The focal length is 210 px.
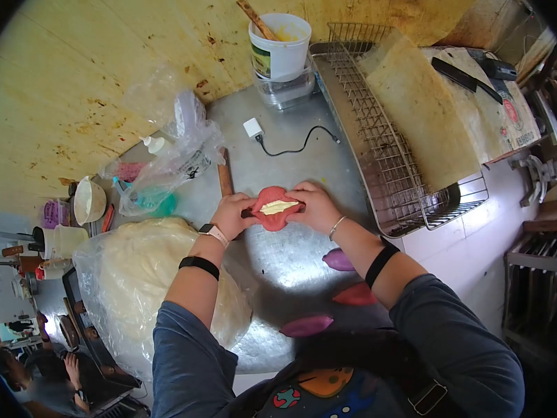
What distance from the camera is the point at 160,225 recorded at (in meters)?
0.509

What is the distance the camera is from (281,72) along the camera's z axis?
14.81 inches

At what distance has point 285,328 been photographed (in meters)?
0.451

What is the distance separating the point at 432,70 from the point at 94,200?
1074 millimetres

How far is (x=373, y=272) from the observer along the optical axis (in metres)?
0.335

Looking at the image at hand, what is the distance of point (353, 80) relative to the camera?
1.539 ft

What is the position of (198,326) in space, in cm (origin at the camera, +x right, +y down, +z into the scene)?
(-12.3, 18.3, 28.0)

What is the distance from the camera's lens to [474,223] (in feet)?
3.493

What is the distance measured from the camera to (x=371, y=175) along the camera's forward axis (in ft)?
1.446

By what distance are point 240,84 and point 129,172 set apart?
1.480 feet

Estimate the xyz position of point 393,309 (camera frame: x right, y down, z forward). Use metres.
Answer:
(0.186, 0.164, 0.281)

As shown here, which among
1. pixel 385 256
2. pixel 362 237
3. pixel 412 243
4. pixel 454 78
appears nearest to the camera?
pixel 385 256

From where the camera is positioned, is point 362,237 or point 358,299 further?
point 358,299

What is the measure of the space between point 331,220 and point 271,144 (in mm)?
249

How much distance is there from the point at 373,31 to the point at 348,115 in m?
0.275

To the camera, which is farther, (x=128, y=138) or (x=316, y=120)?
(x=128, y=138)

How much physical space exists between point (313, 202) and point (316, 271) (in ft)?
0.544

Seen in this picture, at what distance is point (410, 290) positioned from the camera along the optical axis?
10.33 inches

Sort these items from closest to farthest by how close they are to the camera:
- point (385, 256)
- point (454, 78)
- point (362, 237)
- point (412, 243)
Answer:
1. point (385, 256)
2. point (362, 237)
3. point (454, 78)
4. point (412, 243)

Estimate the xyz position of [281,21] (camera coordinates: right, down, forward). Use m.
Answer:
(0.008, -0.400, 0.325)

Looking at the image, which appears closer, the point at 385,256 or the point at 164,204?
the point at 385,256

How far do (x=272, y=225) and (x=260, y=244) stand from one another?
0.058 meters

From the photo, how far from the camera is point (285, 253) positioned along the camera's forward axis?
19.22 inches
